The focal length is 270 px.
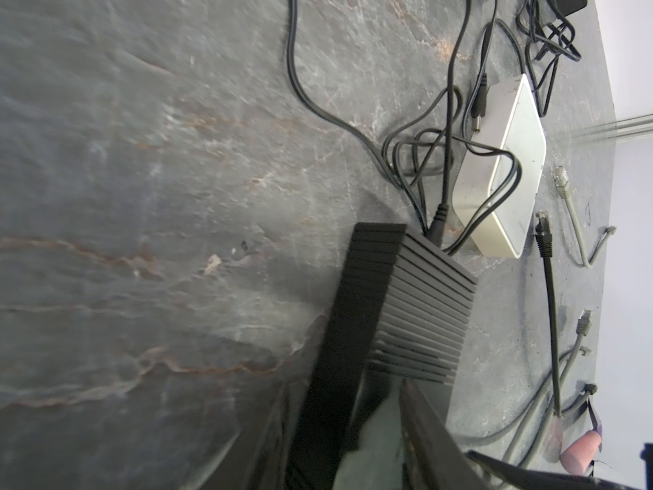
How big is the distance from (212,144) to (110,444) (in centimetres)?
8.1

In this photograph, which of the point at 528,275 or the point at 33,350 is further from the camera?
the point at 528,275

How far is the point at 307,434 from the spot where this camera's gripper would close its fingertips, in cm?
1.9

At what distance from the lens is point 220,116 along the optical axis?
0.087 m

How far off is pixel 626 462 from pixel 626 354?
0.659ft

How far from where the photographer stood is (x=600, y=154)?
0.486 meters

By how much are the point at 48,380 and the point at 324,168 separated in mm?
97

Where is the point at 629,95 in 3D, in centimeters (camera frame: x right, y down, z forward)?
(66.1, -30.5, 56.6)

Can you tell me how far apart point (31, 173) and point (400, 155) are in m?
0.131

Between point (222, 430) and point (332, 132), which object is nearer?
point (222, 430)

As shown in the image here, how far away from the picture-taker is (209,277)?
87 mm

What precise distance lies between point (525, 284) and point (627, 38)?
21.70 inches

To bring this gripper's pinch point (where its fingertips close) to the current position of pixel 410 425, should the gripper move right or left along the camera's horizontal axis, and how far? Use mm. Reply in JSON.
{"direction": "right", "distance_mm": 20}

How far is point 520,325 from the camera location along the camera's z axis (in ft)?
0.839

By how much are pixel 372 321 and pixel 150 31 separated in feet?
0.339

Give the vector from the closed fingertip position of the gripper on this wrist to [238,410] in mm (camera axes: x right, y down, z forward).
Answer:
(-33, 3, 0)

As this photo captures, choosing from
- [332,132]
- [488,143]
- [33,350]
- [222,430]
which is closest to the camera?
[33,350]

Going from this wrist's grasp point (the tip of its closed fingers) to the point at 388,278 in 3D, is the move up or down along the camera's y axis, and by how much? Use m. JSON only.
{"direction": "up", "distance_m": 0.038}

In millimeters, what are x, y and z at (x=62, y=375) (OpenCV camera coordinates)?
(-63, 29, 69)

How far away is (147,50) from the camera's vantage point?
75 mm

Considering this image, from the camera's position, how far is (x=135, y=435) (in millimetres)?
78

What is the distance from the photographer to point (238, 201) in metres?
0.092

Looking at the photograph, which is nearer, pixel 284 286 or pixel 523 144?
pixel 284 286

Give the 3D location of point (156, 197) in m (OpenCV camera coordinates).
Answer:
(-0.047, -0.012, 0.078)

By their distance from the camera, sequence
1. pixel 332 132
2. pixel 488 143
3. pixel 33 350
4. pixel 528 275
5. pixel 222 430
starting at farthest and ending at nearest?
pixel 528 275
pixel 488 143
pixel 332 132
pixel 222 430
pixel 33 350

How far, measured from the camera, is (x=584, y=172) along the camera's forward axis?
409 mm

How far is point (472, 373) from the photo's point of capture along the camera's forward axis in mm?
198
